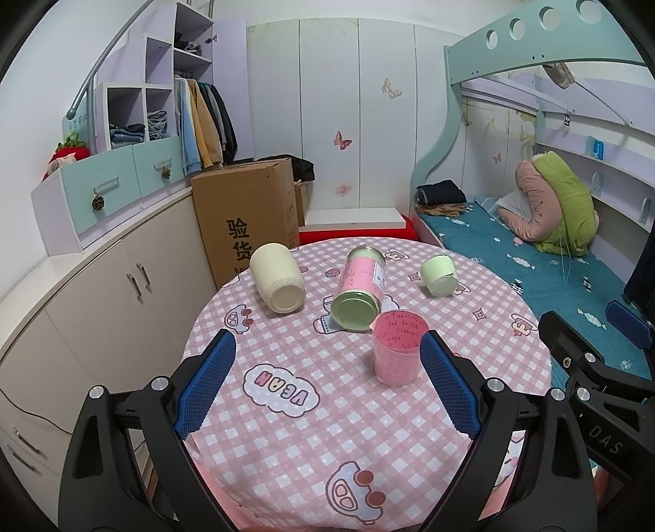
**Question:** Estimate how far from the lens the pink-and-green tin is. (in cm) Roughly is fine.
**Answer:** 31 centimetres, roughly.

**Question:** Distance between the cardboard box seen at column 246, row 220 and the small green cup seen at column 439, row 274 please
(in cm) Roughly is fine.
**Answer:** Estimated: 94 centimetres.

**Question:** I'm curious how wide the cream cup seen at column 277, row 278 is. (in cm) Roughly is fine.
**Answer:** 7 centimetres or so.

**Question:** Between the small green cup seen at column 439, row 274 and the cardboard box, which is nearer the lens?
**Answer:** The small green cup.

